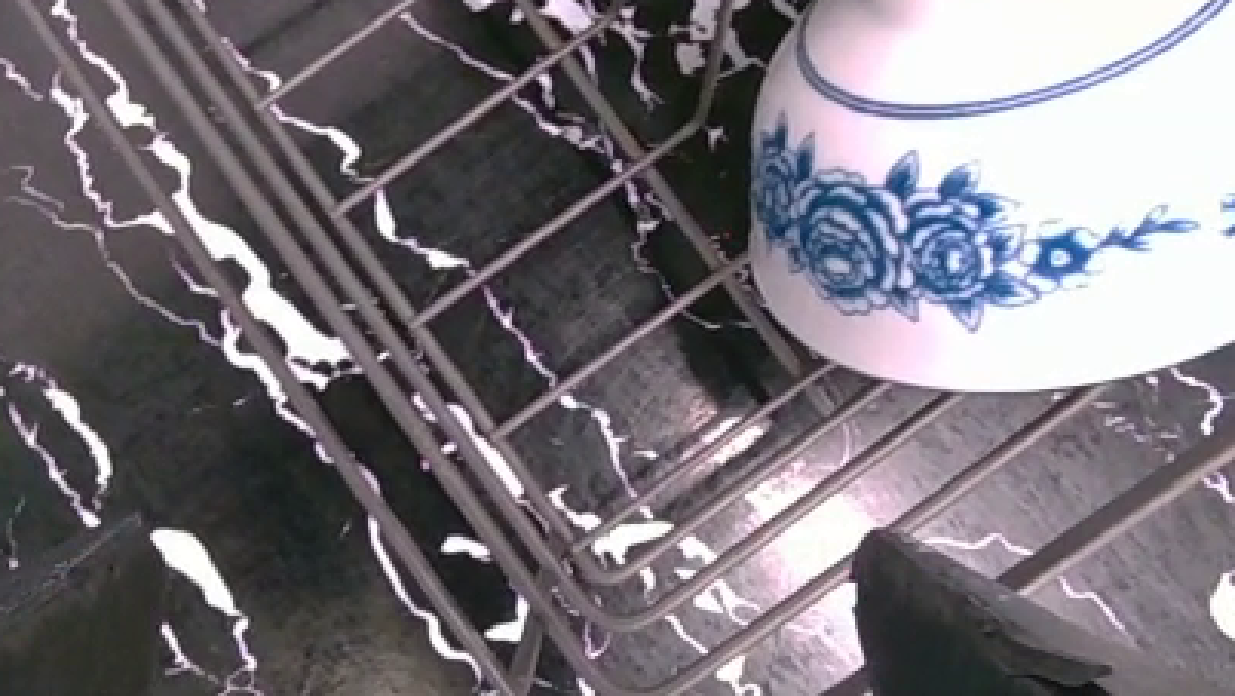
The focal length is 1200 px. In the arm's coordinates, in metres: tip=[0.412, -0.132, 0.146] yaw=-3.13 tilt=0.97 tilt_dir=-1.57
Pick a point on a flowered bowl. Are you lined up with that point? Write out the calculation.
Flowered bowl: at (1092, 118)
Spot straight below the gripper: (506, 546)
Error right in the image ≈ 0.086 m
Error up in the image ≈ 0.065 m
Image right, in the arm's axes = (cos(yaw), sin(yaw)) = (cos(-3.13), sin(-3.13)) = (-1.000, -0.012)
Image up, in the arm's axes = (-sin(yaw), cos(yaw)) = (0.012, -1.000)
Move = error right · image right + error up · image up = 0.086 · (-1.000, -0.012) + 0.065 · (0.012, -1.000) = (-0.085, -0.066) m
Goal = tip + move = (0.412, -0.132) + (-0.085, -0.066) = (0.327, -0.198) m
Length of the move = √((-0.085)² + (-0.066)²) = 0.108 m
Lined up (within 0.02 m)? 0.108 ≥ 0.02, so no
